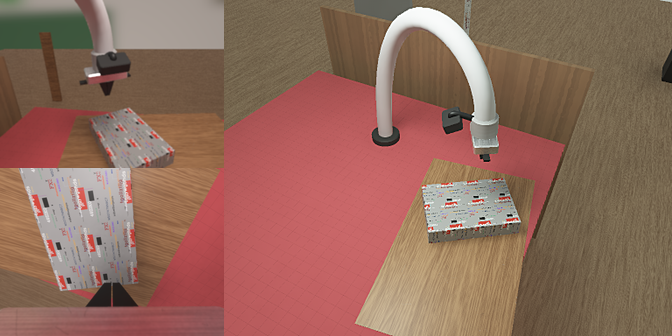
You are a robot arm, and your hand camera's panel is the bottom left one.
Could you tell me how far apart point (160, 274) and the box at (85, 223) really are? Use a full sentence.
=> Measured in 3D, the distance from point (160, 274) to the box at (85, 223) is 0.199 m.
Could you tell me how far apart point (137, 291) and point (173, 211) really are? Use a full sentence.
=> Measured in 3D, the distance from point (137, 291) to point (173, 211) is 0.191 m.
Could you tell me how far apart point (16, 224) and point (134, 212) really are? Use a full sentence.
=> Measured in 3D, the distance from point (16, 224) to point (134, 212) is 0.233 m.
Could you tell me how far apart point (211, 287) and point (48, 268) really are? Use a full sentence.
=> Measured in 3D, the distance from point (211, 287) to point (48, 268) is 0.378 m.
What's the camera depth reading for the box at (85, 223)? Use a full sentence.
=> The box at (85, 223) is at a depth of 0.213 m.
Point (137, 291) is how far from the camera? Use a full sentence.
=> Point (137, 291) has a depth from the camera of 0.317 m.
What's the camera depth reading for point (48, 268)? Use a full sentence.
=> The picture puts point (48, 268) at a depth of 0.299 m.
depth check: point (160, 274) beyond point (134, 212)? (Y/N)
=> Y
